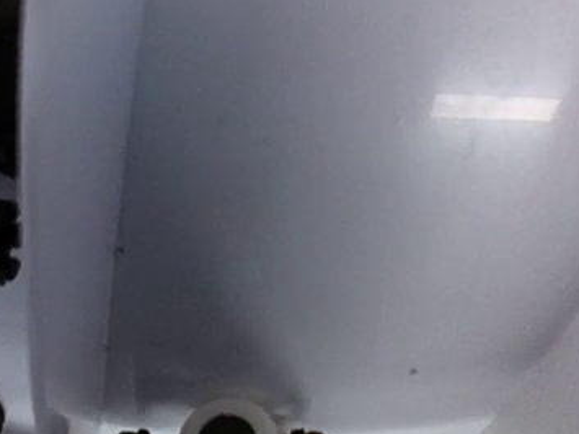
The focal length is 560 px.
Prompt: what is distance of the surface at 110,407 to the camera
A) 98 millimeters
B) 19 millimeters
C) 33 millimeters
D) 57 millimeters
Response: A

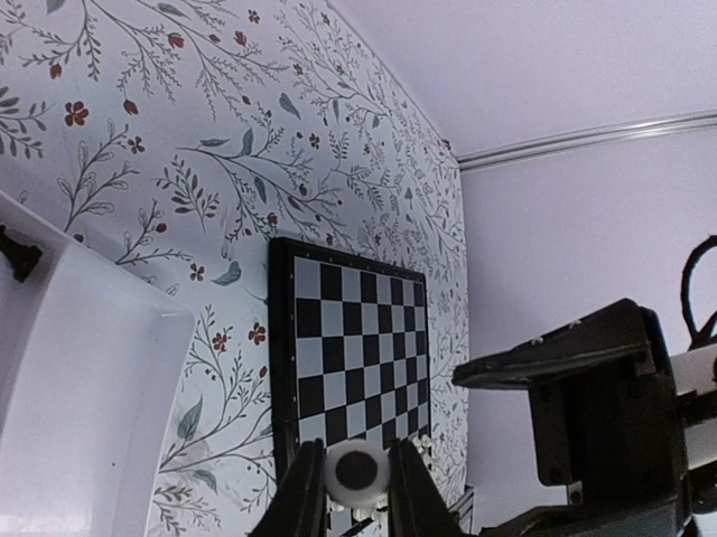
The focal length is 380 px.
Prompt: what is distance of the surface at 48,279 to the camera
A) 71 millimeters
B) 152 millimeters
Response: B

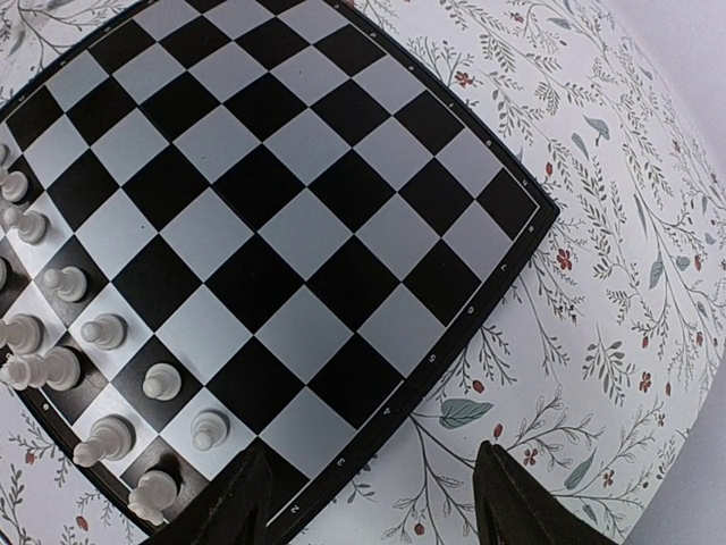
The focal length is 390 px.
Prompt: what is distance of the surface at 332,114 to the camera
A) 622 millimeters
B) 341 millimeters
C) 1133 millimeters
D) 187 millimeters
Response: D

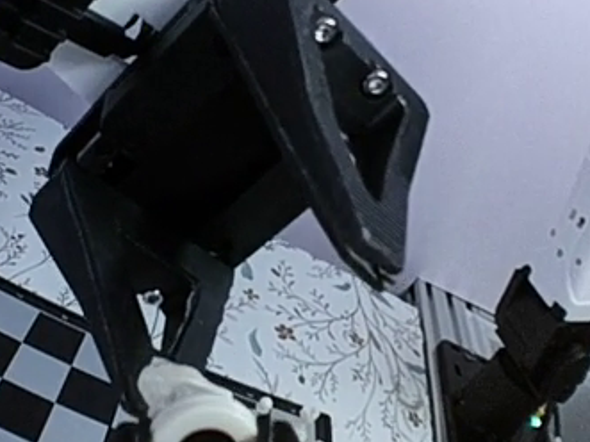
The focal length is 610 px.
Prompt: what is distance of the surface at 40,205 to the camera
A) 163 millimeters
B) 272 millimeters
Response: A

